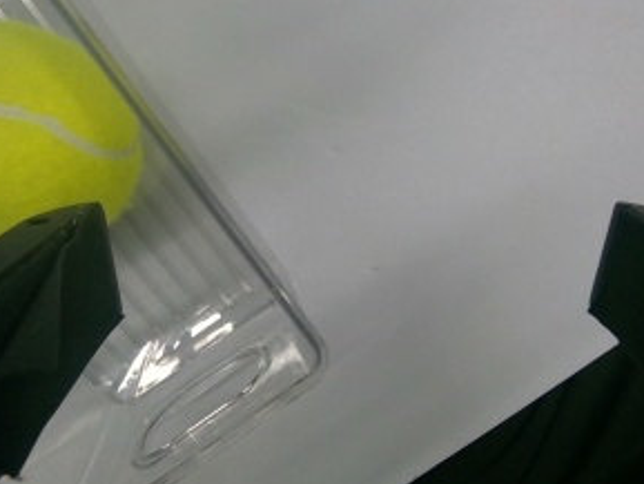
| point 190,331 vs the fuzzy yellow-green tennis ball at pixel 1,126 nearer | the fuzzy yellow-green tennis ball at pixel 1,126 |
| point 110,123 z distance from camera | 139 millimetres |
| distance point 210,340 to the fuzzy yellow-green tennis ball at pixel 1,126 | 120 millimetres |
| sensor-to-point 210,340 distance | 213 millimetres |
| depth reading for point 319,293 | 217 millimetres |
| estimated 3D distance, point 190,331 to point 252,297 | 30 millimetres |
| point 420,21 depth (from camera) | 198 millimetres |
| point 424,246 depth from viewpoint | 221 millimetres |
